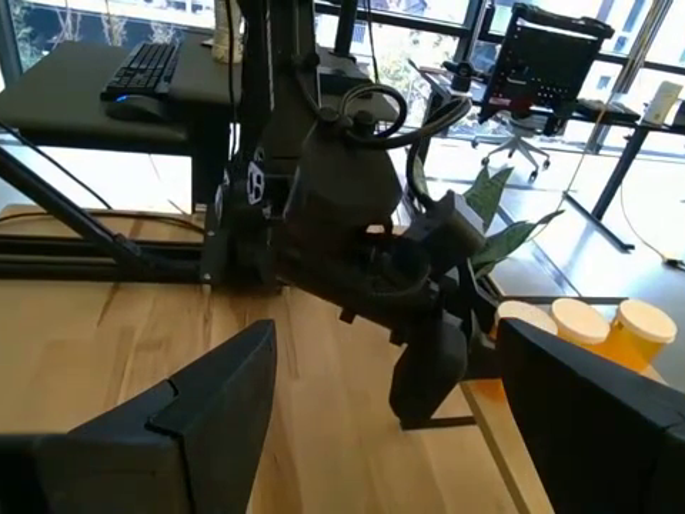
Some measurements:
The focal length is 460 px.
Is the white cap at (580, 320) further left than the gripper is?
no
the depth at the white cap at (580, 320)?
35.6 centimetres
